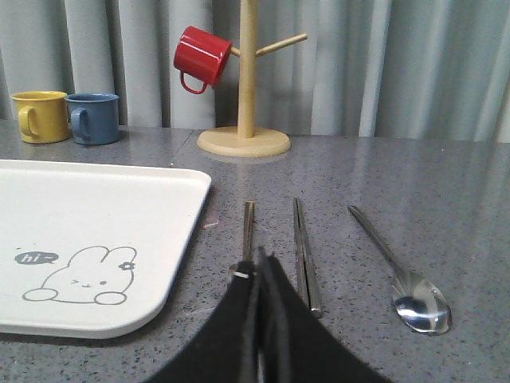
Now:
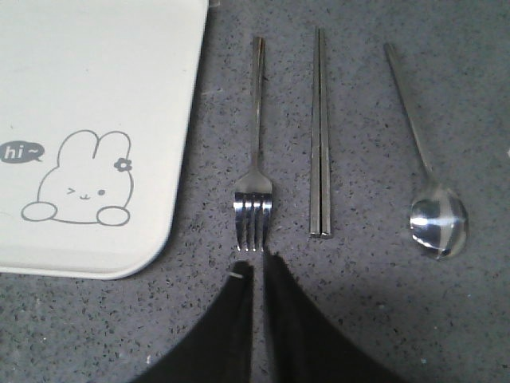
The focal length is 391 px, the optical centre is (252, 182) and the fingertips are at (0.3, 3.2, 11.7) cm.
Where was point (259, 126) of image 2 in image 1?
[250, 245]
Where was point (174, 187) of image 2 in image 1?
[171, 277]
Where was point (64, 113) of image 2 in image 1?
[83, 237]
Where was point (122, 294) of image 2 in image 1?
[106, 359]
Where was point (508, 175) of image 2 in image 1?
[474, 279]
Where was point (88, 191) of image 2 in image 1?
[91, 281]
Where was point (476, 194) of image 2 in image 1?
[450, 290]
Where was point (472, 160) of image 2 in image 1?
[440, 269]
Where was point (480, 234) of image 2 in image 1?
[464, 316]
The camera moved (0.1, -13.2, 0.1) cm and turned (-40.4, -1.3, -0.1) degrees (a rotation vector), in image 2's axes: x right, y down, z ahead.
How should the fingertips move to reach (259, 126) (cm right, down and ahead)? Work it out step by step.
Match in image 1: (250, 245)
Lens distortion: small
Corrected for the turn = (250, 245) rotated by (40.4, 1.3, 0.1) degrees = (260, -55)
Parallax in y = -55 - 126 = -181 px
Pixels from centre = -55 - 182 = -237 px
Depth = (focal length * move down - pixels from centre * move ahead) / parallax = (391 * (-13.2) - (-237) * 0.1) / (-181) = (-5161.2 - (-23.7)) / (-181) = -5137.5 / (-181) = 28.4 cm
Right of the camera = (x - centre x) * depth / focal length = (259 - 252) * 28.4 / 391 = 0.5 cm
Down from the camera = (y - centre y) * depth / focal length = (126 - 182) * 28.4 / 391 = -4.1 cm
From the fingertips = (right, down, depth) - fingertips = (0.5, -4.1, 28.4) - (0.3, 3.2, 11.7) = (0.2, -7.3, 16.7) cm
Would closing now pinch that exact spot? no
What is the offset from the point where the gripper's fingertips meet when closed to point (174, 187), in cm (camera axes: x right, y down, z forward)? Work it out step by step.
Match in image 1: (171, 277)
Lens distortion: small
Corrected for the turn = (171, 277) rotated by (40.4, 1.3, 0.1) degrees = (174, -15)
Parallax in y = -15 - 187 = -202 px
Pixels from centre = -15 - 182 = -197 px
Depth = (focal length * move down - pixels from centre * move ahead) / parallax = (391 * (-13.2) - (-197) * 0.1) / (-202) = (-5161.2 - (-19.7)) / (-202) = -5141.5 / (-202) = 25.5 cm
Right of the camera = (x - centre x) * depth / focal length = (174 - 252) * 25.5 / 391 = -5.1 cm
Down from the camera = (y - centre y) * depth / focal length = (187 - 182) * 25.5 / 391 = 0.3 cm
From the fingertips = (right, down, depth) - fingertips = (-5.1, 0.3, 25.5) - (0.3, 3.2, 11.7) = (-5.4, -2.9, 13.8) cm
Would closing now pinch that exact spot? no
